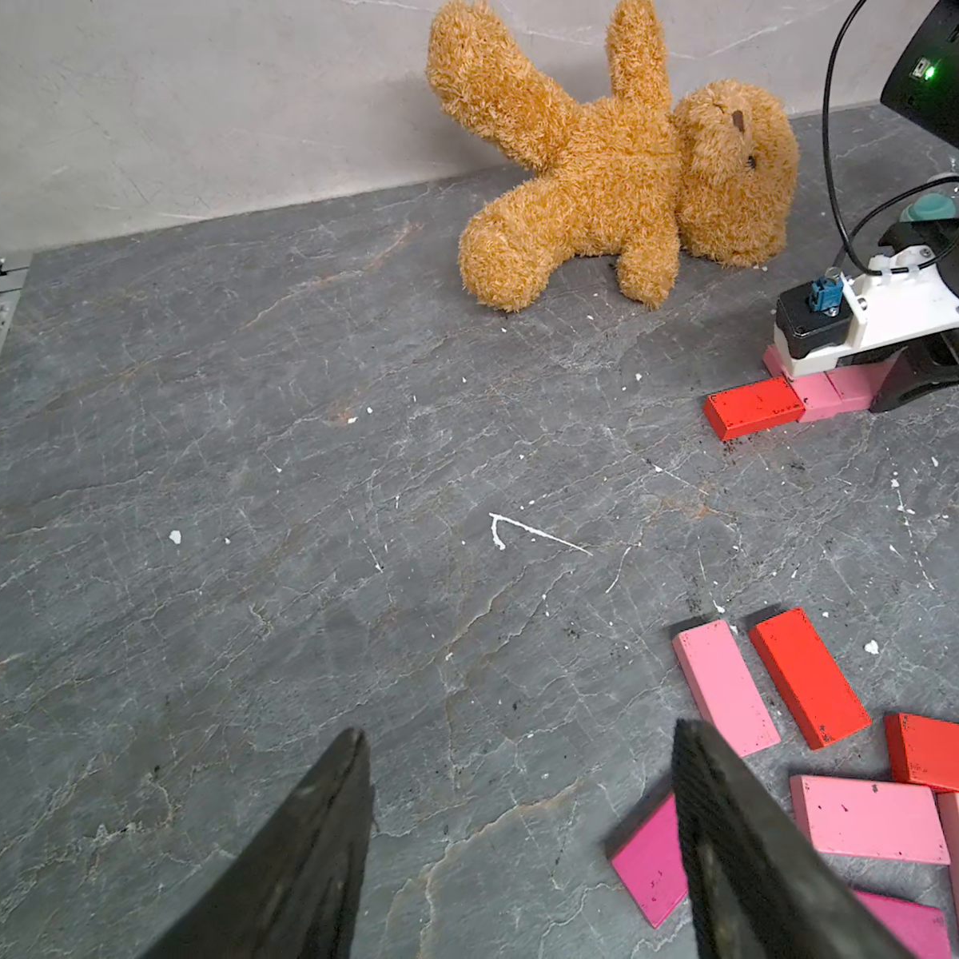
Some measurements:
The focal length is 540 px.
To center the light pink block seen at (857, 817) on the tool axis, the gripper moves 148 mm to the right and 153 mm down.
Along where the gripper points, the separation between its tips and the light pink block seen at (857, 817) is 83 mm.
Laterally, the red block seen at (953, 757) lies away from the gripper tips by 200 mm to the right.
The red block seen at (953, 757) lies ahead of the gripper tips, along the gripper axis, by 102 mm.
